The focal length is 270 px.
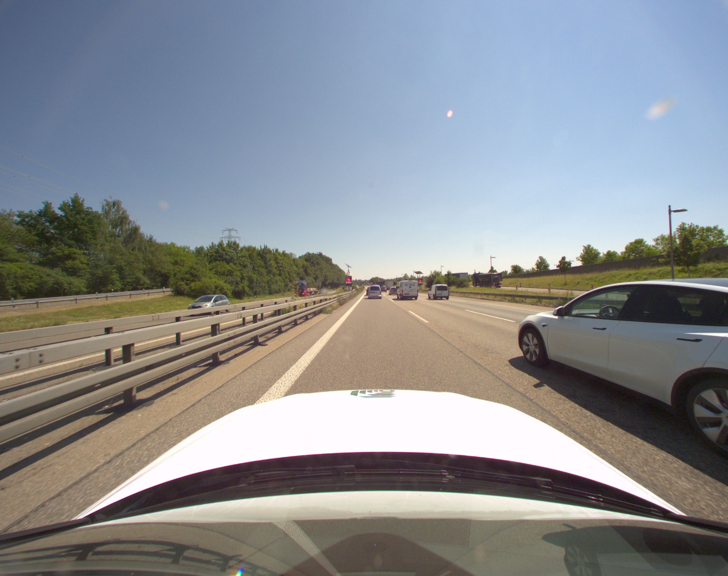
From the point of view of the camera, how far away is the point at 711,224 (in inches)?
2128

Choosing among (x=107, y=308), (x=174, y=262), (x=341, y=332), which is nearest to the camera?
(x=341, y=332)

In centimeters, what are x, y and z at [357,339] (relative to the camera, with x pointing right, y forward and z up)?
(-34, 812, -154)

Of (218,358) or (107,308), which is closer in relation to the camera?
(218,358)

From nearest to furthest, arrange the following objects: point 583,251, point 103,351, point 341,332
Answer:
point 103,351
point 341,332
point 583,251

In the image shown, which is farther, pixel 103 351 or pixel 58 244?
pixel 58 244

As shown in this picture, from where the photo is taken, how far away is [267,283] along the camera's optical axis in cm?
6997

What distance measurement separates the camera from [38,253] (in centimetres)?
4003

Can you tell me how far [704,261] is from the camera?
3032 cm

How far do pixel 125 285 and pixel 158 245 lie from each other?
11783 millimetres

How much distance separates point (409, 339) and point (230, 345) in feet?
15.2

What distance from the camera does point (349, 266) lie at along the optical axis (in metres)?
56.7

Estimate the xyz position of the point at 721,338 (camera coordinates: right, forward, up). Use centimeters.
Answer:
(322, 249, -47)

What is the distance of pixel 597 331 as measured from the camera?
377cm

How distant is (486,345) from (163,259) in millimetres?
71134

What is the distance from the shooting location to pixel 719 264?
2739 cm

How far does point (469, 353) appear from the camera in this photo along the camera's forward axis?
20.2 ft

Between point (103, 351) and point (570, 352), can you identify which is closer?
point (103, 351)

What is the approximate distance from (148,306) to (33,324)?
1419 centimetres

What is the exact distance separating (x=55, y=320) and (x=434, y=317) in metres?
31.1

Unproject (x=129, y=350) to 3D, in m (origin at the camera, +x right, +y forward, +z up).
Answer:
(-3.23, 3.66, -0.85)

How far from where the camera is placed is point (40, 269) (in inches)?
1436

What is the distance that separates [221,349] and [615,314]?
6452 millimetres
